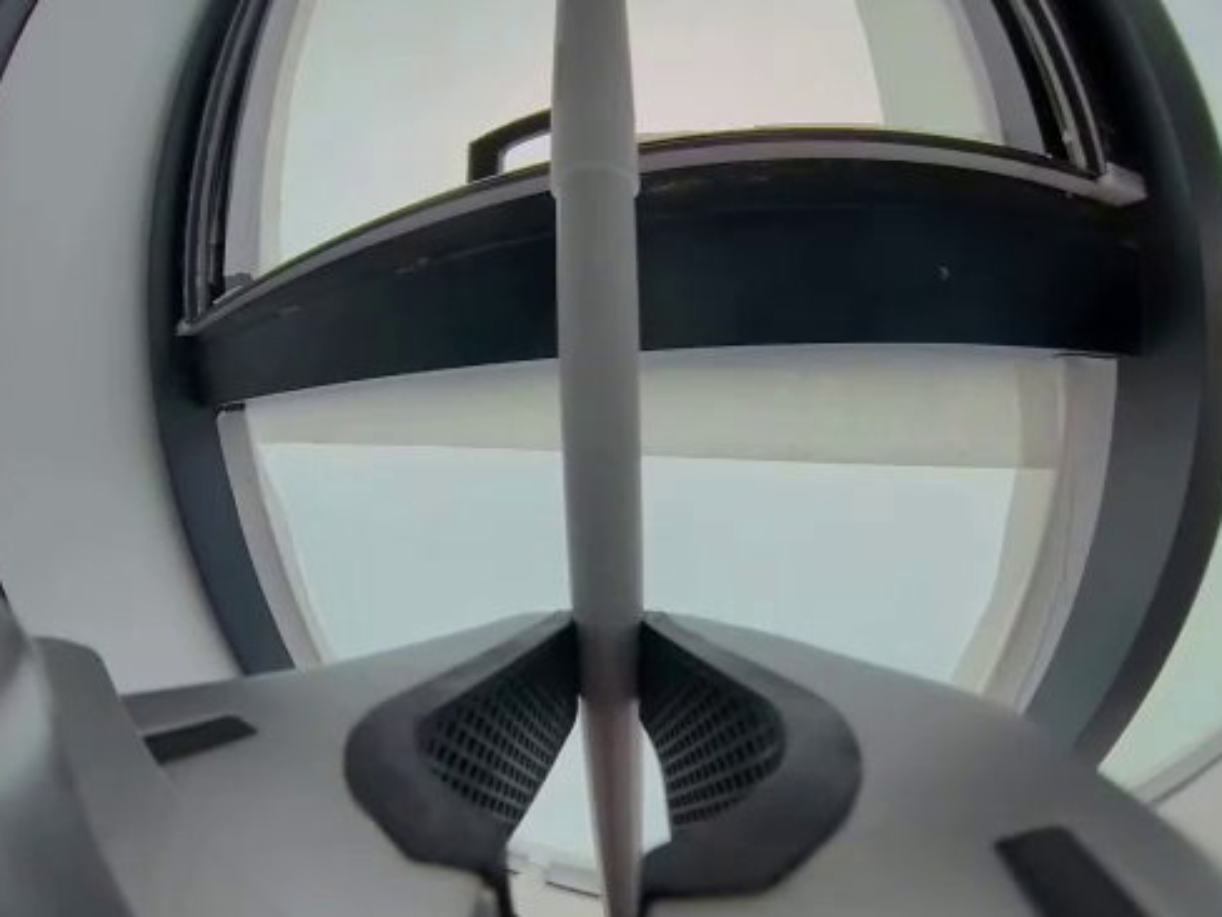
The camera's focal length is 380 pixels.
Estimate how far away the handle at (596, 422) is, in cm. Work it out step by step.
Real size: about 2.0 cm
Edge pixels: (562, 424), (639, 420)
Size in the image = sqrt((639 - 562)^2 + (424 - 420)^2) = 77 px
Depth = focal length * real size / size in the image = 380 * 2.0 / 77 = 9.9 cm
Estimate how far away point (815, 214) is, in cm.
15.2
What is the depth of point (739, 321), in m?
0.175
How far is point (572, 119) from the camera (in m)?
0.091
